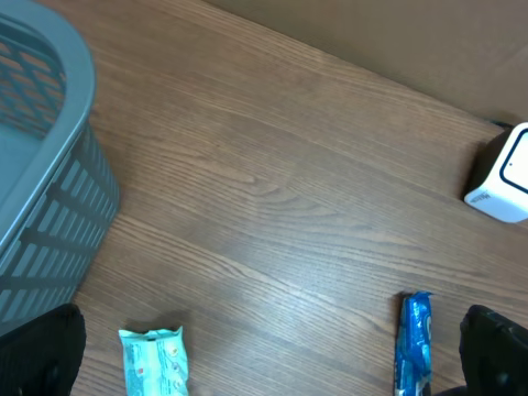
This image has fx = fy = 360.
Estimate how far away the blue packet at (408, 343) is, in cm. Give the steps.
True span ≈ 4.2 cm
Endpoints: (396, 343), (430, 343)
Span in pixels = 430 − 396 = 34 px
Depth = focal length × true span ÷ span in pixels = 360 × 4.2 ÷ 34 = 44.5 cm
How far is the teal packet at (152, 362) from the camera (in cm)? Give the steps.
True span ≈ 7.2 cm
Endpoints: (124, 364), (187, 361)
Span in pixels = √((187 − 124)² + (364 − 361)²) = 63 px
Depth = focal length × true span ÷ span in pixels = 360 × 7.2 ÷ 63 = 41.1 cm
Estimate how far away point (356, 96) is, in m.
0.58
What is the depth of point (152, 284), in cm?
46.2
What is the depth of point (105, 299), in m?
0.45
